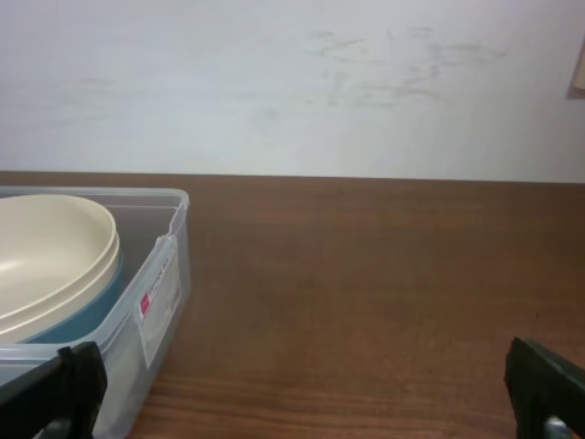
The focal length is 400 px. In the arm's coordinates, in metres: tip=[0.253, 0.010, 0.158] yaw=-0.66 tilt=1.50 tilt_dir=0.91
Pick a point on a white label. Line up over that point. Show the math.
White label: pixel (156, 293)
Where the gripper would land: below the image
Gap right in the image ~ -0.098 m
Gap up in the image ~ 0.148 m
Image right, in the arm's axes = (cos(yaw), sin(yaw)) = (cos(-0.66), sin(-0.66)) = (0.790, -0.613)
Image up, in the arm's axes = (-sin(yaw), cos(yaw)) = (0.613, 0.790)
Move = gap right * image right + gap up * image up = -0.098 * (0.790, -0.613) + 0.148 * (0.613, 0.790) = (0.013, 0.177) m
Goal = tip + move = (0.253, 0.010) + (0.013, 0.177) = (0.266, 0.187) m
Distance to move = sqrt(0.013**2 + 0.177**2) = 0.177 m
Already lined up (within 0.02 m)? 0.177 >= 0.02, so no
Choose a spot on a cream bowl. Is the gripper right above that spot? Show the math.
Cream bowl: pixel (7, 264)
Where the gripper would land: below the image
Gap right in the image ~ -0.256 m
Gap up in the image ~ 0.214 m
Image right, in the arm's axes = (cos(yaw), sin(yaw)) = (cos(-0.66), sin(-0.66)) = (0.790, -0.613)
Image up, in the arm's axes = (-sin(yaw), cos(yaw)) = (0.613, 0.790)
Move = gap right * image right + gap up * image up = -0.256 * (0.790, -0.613) + 0.214 * (0.613, 0.790) = (-0.071, 0.326) m
Goal = tip + move = (0.253, 0.010) + (-0.071, 0.326) = (0.182, 0.336) m
Distance to move = sqrt((-0.071)**2 + 0.326**2) = 0.334 m
Lined up (within 0.02 m)? 0.334 >= 0.02, so no
